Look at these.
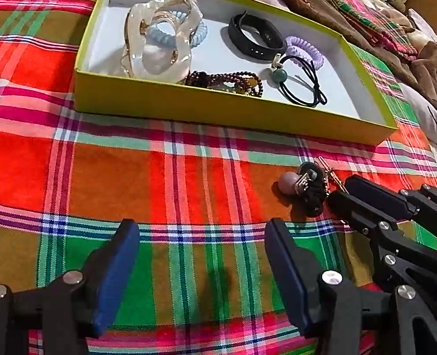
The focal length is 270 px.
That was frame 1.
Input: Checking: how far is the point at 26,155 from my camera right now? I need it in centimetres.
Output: Its depth is about 11.9 cm.
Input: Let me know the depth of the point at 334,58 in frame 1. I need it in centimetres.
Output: Maybe 29.6 cm.
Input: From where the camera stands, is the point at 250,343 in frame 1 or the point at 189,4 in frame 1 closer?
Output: The point at 250,343 in frame 1 is in front.
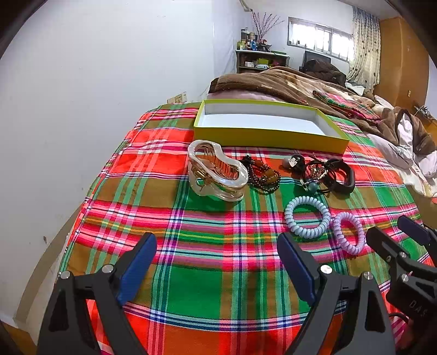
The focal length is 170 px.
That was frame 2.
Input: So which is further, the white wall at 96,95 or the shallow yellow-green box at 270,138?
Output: The white wall is the more distant one.
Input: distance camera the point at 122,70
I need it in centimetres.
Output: Maybe 65.9 cm.
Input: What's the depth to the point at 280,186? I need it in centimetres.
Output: About 19.5 cm.
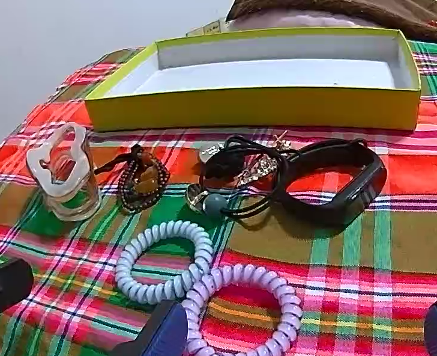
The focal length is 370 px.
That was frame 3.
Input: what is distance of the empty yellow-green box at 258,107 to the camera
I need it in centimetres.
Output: I'd say 26.5 cm.
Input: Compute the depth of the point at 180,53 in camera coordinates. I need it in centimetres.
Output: Somewhere near 41.6 cm.
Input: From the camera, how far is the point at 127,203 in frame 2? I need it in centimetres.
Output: Roughly 18.2 cm from the viewpoint.
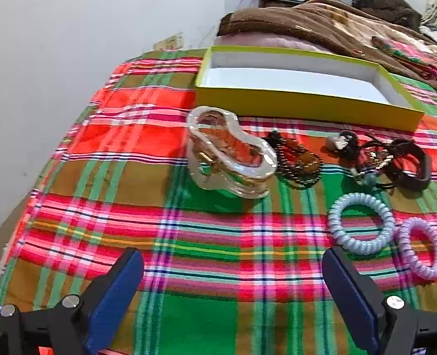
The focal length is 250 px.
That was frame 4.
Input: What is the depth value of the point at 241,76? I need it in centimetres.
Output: Somewhere near 32.6 cm.
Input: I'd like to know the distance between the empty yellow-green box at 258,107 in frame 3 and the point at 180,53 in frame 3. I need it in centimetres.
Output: Best guess: 19.3 cm.
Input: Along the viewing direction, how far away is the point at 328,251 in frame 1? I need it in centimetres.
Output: Roughly 16.7 cm from the viewpoint.
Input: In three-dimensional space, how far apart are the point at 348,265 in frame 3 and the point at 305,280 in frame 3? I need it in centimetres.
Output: ~2.3 cm
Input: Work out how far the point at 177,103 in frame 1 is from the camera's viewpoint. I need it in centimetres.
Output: That's 15.2 cm.
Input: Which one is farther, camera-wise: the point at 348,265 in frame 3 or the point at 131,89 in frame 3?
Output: The point at 131,89 in frame 3 is the farther one.
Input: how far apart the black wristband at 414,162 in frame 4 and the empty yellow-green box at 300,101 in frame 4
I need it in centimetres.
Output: Just about 14.4 cm.
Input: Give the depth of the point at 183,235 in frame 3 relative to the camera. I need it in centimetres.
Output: Its depth is about 19.8 cm.
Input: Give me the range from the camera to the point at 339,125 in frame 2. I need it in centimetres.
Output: 34.3 cm, roughly.
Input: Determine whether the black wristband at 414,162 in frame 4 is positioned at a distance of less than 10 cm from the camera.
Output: No
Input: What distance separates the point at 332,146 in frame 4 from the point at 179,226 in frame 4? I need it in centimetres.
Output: 15.3 cm or so.
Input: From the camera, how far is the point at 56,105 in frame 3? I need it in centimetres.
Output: Somewhere near 41.2 cm.
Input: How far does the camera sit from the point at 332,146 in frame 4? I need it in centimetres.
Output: Roughly 21.3 cm.
